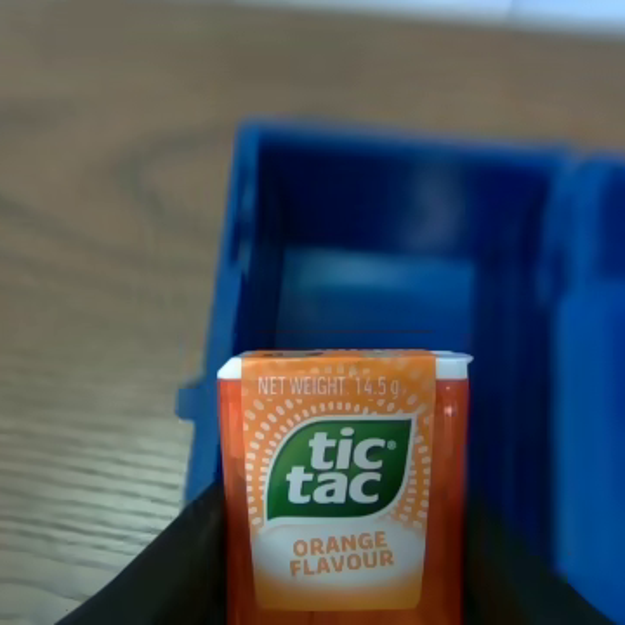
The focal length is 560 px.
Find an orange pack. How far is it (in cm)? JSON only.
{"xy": [342, 419], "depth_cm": 7.0}
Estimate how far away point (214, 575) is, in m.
0.068
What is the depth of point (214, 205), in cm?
24.4
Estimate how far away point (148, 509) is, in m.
0.208
